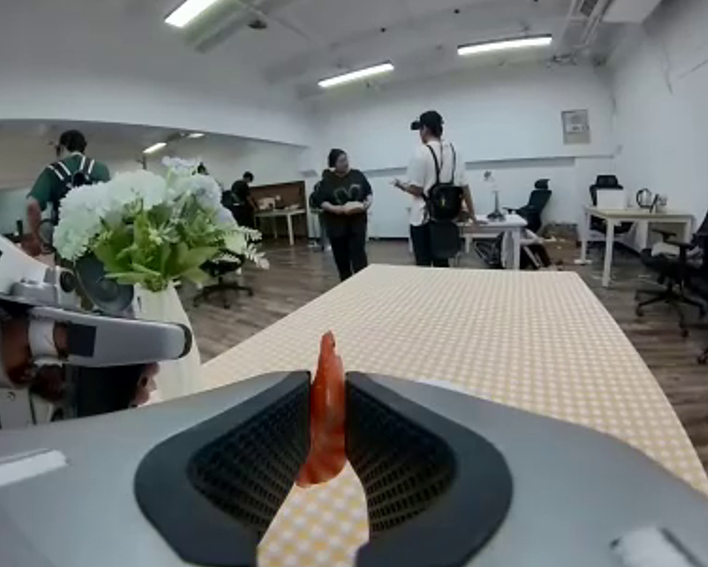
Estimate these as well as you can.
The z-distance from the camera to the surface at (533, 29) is 265cm.
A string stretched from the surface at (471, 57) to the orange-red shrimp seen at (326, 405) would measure 528cm.
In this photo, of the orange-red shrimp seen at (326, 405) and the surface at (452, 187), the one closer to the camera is the orange-red shrimp seen at (326, 405).
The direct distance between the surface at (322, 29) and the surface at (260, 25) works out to 151cm.
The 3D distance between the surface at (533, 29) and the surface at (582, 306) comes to 447cm.
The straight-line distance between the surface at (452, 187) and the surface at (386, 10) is 285cm.
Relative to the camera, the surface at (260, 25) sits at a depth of 191cm.
